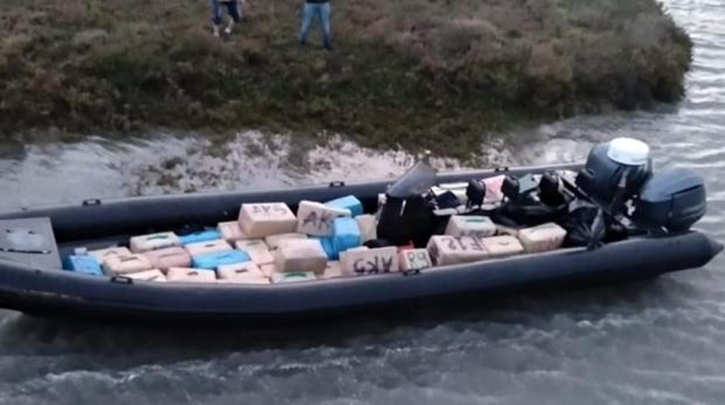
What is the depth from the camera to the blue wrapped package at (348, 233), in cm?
900.8
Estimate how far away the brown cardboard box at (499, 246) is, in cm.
916.4
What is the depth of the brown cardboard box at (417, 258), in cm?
877.3
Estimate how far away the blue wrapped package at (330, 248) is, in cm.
908.6
